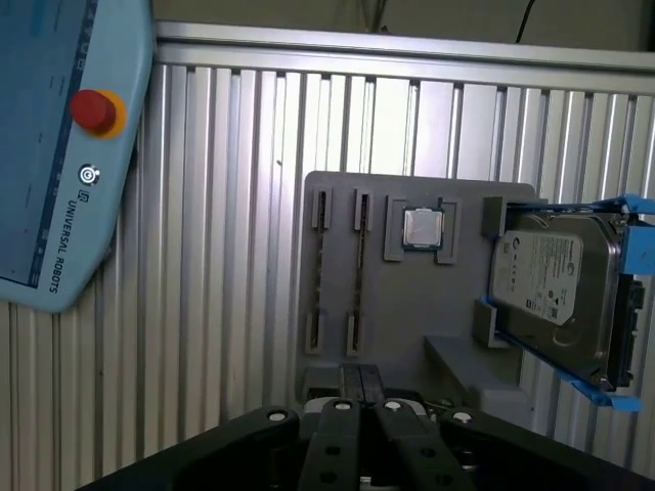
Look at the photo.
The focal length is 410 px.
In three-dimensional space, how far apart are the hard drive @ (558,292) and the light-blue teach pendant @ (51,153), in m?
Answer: 0.396 meters
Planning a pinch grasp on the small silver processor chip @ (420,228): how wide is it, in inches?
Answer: 1.3 inches
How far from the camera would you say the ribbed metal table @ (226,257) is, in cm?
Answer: 36.9 centimeters
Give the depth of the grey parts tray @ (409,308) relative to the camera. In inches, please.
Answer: 14.5 inches
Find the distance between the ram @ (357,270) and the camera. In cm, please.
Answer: 36.3 centimeters
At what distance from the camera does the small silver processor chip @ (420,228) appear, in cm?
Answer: 35.1 centimeters
